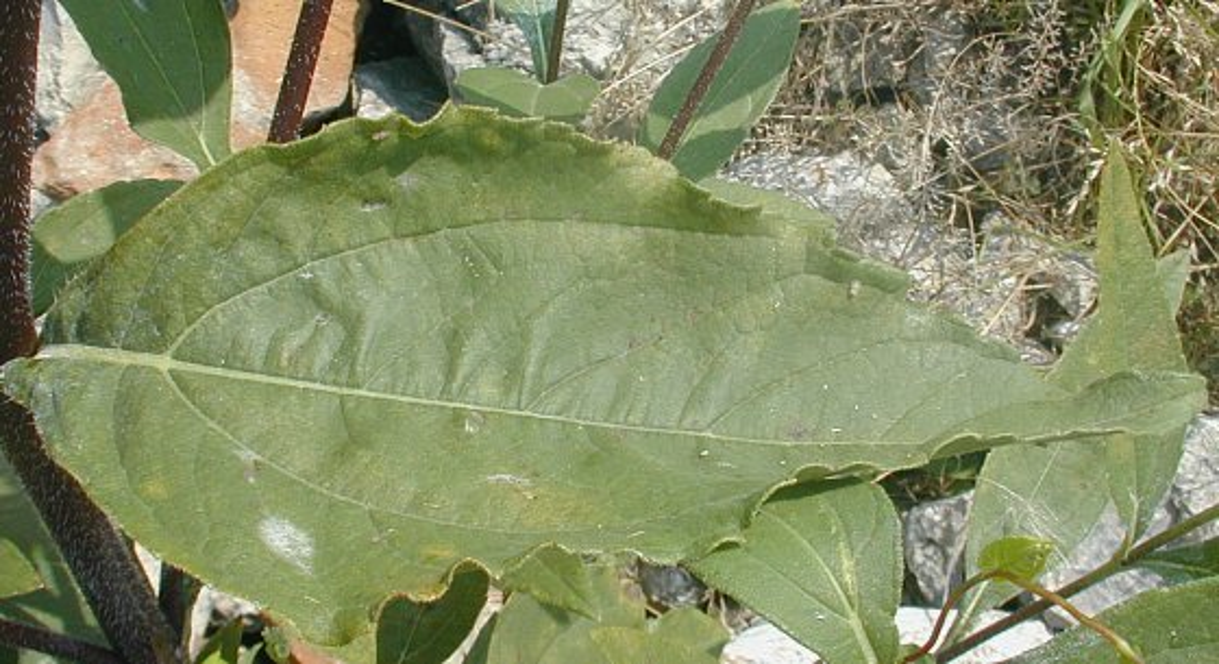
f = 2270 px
Report the point-to-point distance between the leaf midrib at (423, 403) and the plant stem at (177, 599). Round it. 11 cm
Estimate the camera's range to the plant stem at (177, 599). Round it. 47 cm
